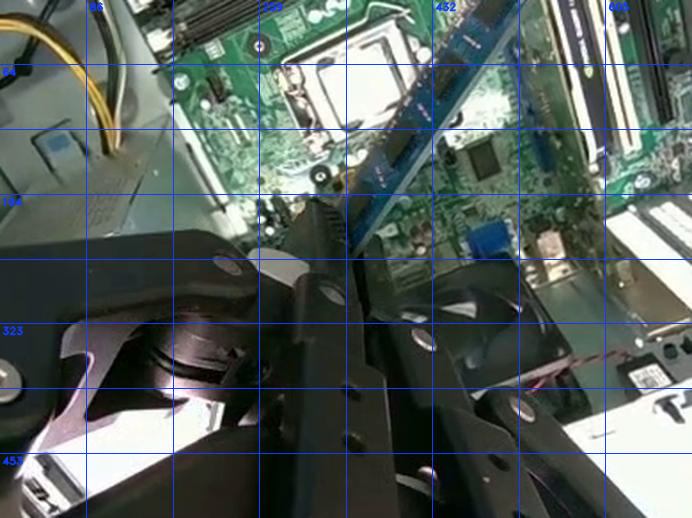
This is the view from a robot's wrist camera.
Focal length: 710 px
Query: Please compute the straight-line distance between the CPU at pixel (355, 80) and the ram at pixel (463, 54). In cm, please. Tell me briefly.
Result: Around 20.0 centimeters, point to point.
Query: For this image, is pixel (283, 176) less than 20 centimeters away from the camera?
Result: nope
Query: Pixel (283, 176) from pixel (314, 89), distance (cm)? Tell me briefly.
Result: approx 5.0 centimeters
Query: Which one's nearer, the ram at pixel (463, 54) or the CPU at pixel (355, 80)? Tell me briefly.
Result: The ram.
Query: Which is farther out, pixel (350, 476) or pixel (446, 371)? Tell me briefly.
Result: Pixel (446, 371) is deeper.
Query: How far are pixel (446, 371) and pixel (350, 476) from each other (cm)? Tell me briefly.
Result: Best guess: 4.6 centimeters.
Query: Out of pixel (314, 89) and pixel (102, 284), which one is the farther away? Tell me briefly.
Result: Looks like pixel (314, 89).
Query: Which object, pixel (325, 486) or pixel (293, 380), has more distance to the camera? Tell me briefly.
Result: My answer is pixel (293, 380).
